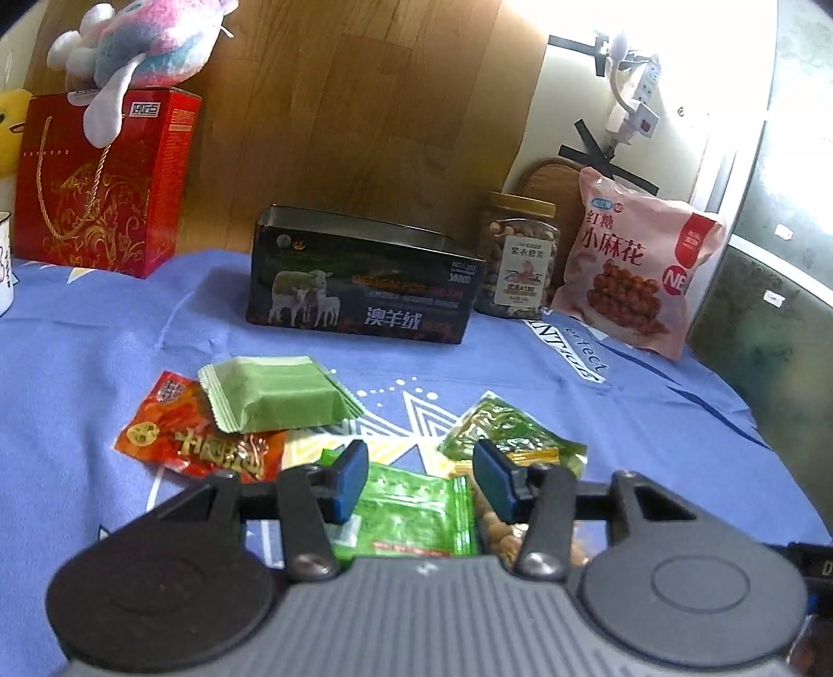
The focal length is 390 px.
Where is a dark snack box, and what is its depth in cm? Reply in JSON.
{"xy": [325, 271], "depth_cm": 29.2}
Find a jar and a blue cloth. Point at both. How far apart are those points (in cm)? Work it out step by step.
Jar: at (519, 236), depth ≈ 43.2 cm
Blue cloth: at (183, 311), depth ≈ 26.9 cm
Difference across the image ≈ 32.4 cm
Depth difference = 43.2 - 26.9 = 16.3 cm
Distance = sqrt(difference across the image^2 + depth difference^2) = sqrt(32.4^2 + 16.3^2) = 36.3 cm
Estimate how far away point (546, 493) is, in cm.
8.2
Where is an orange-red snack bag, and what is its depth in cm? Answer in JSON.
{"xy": [172, 428], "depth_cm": 16.2}
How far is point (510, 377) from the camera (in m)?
0.33
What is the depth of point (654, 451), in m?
0.28
